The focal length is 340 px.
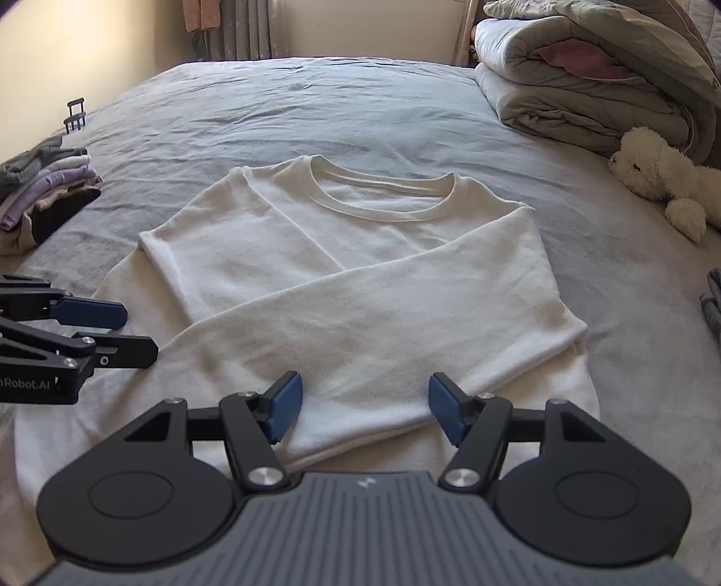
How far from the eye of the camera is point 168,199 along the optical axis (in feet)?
1.000

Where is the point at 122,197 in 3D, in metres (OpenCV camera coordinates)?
(-0.291, -0.123, 0.314)

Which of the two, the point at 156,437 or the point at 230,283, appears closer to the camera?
the point at 156,437

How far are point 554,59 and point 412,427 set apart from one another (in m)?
0.627

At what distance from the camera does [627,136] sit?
1.168ft

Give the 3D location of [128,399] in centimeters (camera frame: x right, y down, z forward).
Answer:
(-13.2, 5.6, 14.8)

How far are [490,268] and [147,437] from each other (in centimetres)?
22.3

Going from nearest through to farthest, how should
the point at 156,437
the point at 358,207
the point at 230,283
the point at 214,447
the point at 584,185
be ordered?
1. the point at 156,437
2. the point at 214,447
3. the point at 230,283
4. the point at 358,207
5. the point at 584,185

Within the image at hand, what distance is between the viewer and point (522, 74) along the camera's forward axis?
449 mm

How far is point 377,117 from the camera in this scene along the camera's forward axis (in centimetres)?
48.6

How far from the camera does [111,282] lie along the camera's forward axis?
20.7 centimetres

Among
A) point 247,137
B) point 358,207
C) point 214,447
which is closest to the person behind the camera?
point 214,447

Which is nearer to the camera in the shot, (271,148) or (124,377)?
(124,377)

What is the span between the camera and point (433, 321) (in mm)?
190

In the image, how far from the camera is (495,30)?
1.900 ft

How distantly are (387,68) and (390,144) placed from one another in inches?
30.55

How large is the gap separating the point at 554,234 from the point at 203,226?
31.4 centimetres

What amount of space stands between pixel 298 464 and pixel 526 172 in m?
0.402

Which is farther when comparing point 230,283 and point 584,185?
point 584,185

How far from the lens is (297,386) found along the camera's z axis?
0.432 feet

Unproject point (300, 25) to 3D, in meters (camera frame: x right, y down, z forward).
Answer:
(-0.457, -1.982, 1.788)

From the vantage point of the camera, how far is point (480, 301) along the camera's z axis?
0.671 feet

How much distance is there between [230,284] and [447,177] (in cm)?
22.5
